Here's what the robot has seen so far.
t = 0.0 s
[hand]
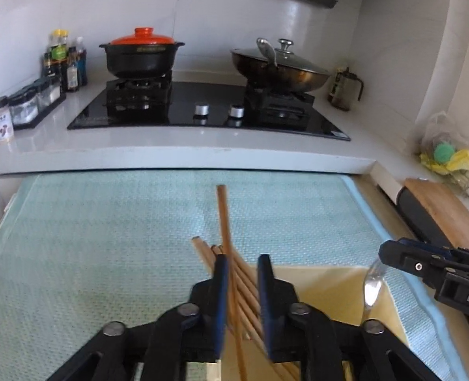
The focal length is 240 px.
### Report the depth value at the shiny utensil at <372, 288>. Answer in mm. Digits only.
183

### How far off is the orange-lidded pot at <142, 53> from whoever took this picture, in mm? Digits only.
518

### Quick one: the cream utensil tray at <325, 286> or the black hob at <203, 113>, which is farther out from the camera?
black hob

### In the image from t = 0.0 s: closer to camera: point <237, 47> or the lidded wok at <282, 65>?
lidded wok at <282, 65>

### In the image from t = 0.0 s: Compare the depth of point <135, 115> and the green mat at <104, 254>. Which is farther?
point <135, 115>

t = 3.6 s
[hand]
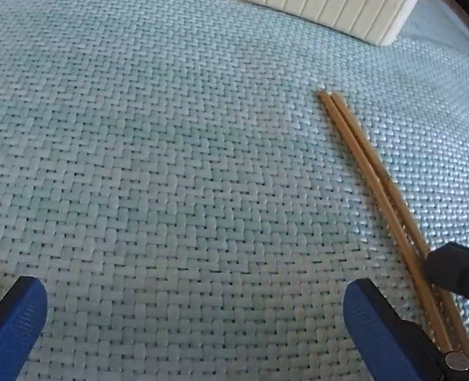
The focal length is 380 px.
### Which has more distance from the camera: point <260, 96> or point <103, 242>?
point <260, 96>

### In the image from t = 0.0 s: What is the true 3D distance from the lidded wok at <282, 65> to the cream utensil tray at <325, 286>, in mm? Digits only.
533

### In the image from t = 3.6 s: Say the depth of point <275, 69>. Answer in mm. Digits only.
218

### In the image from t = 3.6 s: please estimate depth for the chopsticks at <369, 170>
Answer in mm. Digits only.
182

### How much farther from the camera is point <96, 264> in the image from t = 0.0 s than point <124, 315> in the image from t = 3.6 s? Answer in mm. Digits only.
170

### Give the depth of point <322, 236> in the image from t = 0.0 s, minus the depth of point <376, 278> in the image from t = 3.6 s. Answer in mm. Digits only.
251

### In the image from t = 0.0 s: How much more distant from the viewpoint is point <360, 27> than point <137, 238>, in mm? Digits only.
460

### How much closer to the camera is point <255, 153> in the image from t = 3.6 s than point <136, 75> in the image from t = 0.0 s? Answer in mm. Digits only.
391

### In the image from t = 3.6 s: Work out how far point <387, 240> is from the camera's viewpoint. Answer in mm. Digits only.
169

